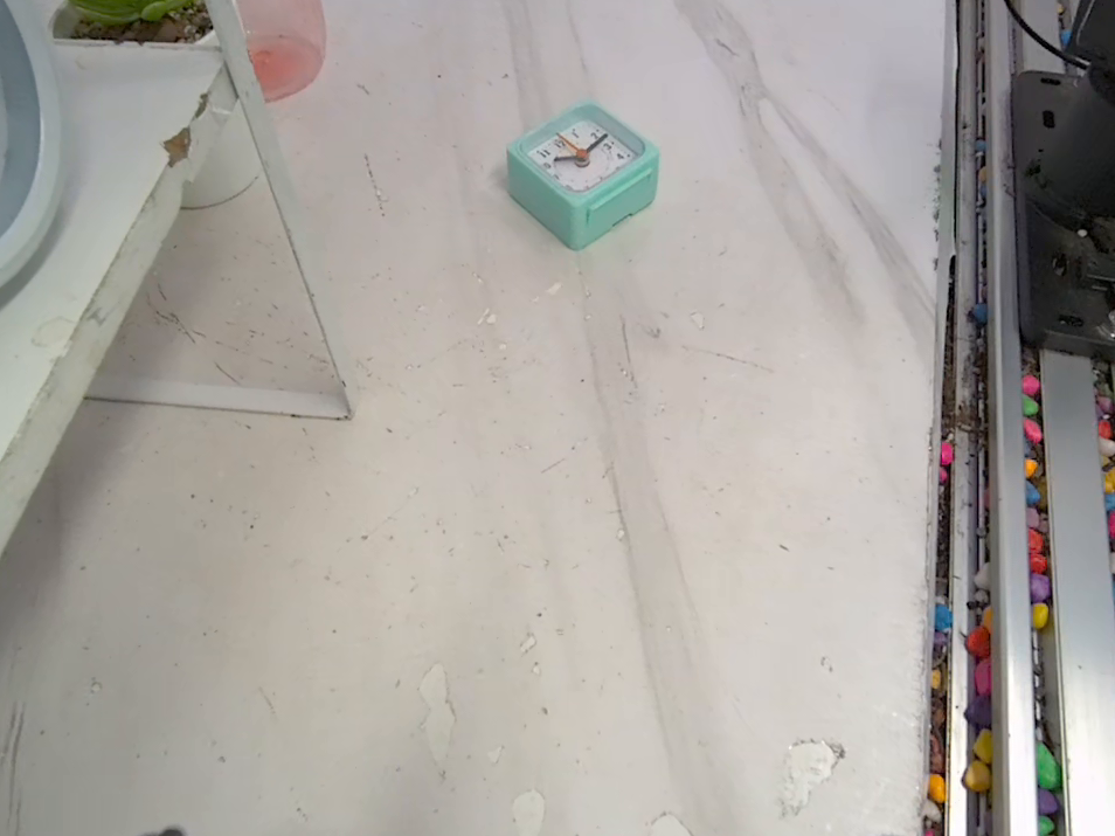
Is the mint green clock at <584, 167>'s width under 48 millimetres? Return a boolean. False
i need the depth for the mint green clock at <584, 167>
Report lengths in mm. 414 millimetres
